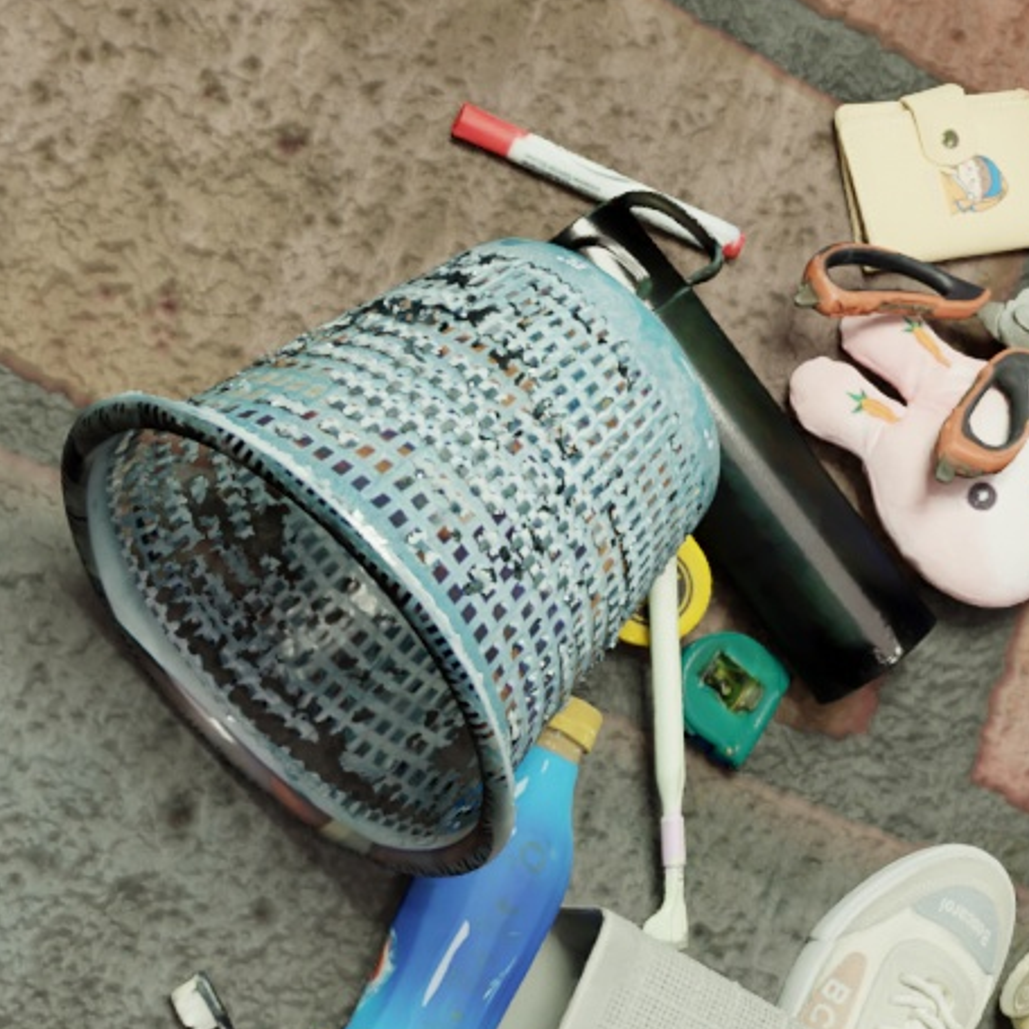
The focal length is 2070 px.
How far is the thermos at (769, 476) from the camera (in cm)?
94.7
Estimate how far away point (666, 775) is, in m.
0.919
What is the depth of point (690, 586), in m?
0.929
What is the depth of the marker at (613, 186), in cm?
96.3
